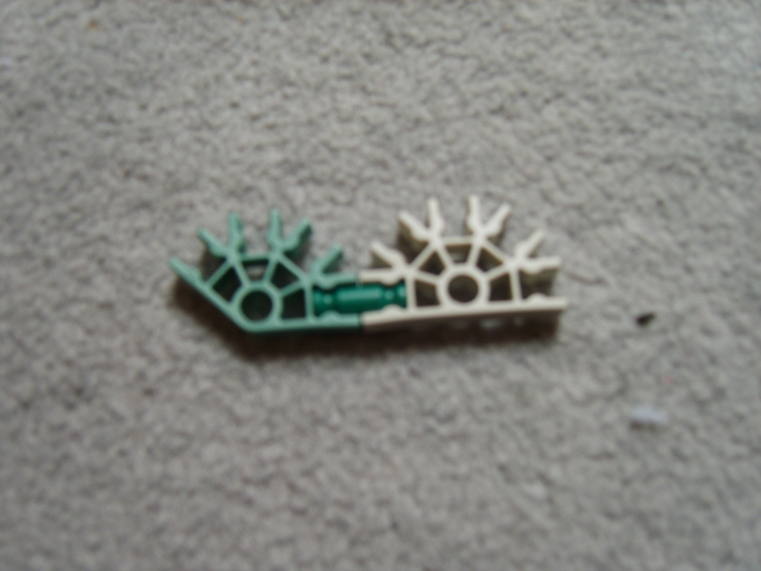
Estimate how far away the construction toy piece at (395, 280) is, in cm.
14.6
